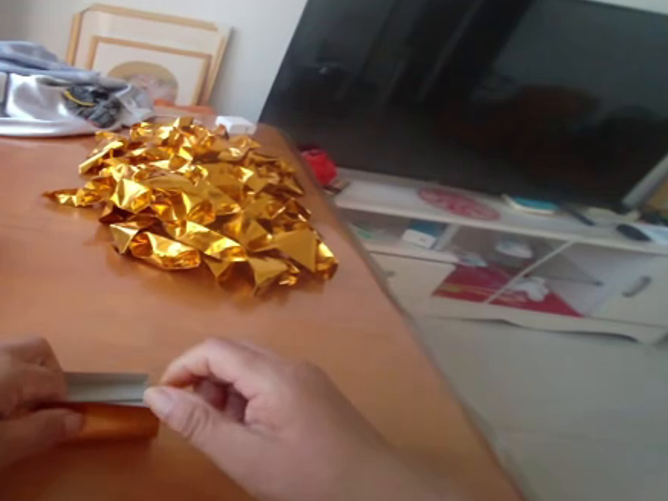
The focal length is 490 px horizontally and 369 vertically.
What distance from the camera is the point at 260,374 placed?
0.27m

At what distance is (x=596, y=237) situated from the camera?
1.88m

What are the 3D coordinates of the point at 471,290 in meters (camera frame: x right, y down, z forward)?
(0.434, 0.164, 2.046)

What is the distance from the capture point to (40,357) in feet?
0.93

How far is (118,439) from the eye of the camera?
304mm

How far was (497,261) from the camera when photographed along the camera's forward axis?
216.5 cm

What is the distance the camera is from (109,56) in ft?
4.35

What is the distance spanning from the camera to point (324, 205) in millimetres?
792

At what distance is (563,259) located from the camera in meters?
2.02

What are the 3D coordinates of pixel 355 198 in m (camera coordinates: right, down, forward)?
(0.053, -0.210, 1.553)

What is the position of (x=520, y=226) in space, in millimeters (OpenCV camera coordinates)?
(530, -121, 1799)

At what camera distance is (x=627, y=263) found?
6.629 feet
